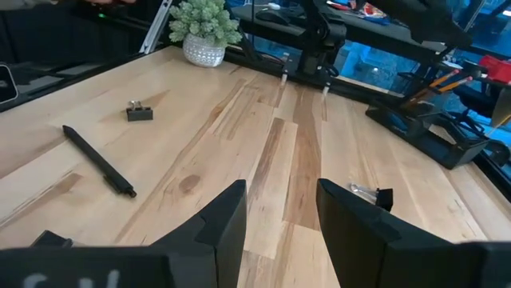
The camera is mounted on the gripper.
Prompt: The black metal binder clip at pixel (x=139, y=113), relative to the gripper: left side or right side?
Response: Should be left.

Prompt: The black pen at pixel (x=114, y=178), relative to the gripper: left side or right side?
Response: Should be left.

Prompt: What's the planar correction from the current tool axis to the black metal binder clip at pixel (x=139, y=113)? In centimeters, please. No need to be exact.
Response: Shift 18 centimeters to the left and 3 centimeters down.

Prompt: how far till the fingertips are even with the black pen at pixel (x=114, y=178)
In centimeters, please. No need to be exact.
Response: That'd be 14 centimeters.

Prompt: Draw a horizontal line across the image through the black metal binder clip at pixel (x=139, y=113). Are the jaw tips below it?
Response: Yes.

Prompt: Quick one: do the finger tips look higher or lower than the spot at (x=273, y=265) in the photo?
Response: The finger tips are higher in the photo.

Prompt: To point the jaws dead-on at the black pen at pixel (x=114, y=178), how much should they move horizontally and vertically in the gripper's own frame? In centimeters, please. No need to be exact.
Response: To center the black pen at pixel (x=114, y=178) on the tool axis, the gripper moves 16 centimeters to the left and 7 centimeters down.

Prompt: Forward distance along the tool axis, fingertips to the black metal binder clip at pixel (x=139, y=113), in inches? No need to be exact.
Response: 10 inches in the pointing direction.

